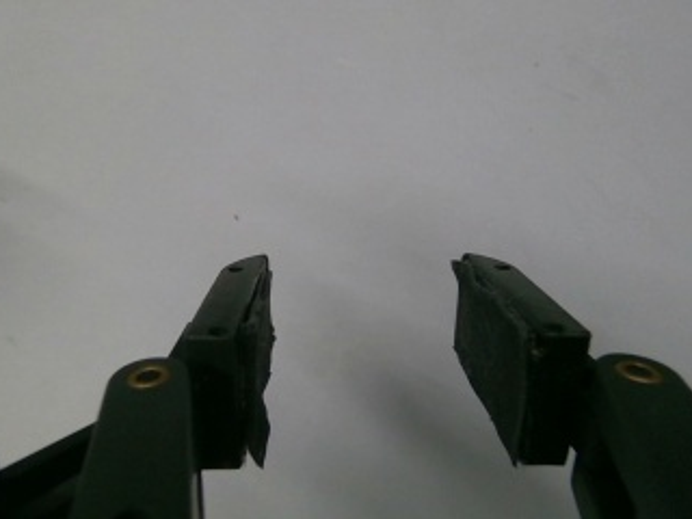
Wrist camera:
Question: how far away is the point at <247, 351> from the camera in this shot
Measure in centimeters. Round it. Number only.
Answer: 7

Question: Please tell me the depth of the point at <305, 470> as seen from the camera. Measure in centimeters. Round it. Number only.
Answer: 13

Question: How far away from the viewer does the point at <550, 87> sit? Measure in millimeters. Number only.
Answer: 183

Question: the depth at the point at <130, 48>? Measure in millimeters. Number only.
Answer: 217

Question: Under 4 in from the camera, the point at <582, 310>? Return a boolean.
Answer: false

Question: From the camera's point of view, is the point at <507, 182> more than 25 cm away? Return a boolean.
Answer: false

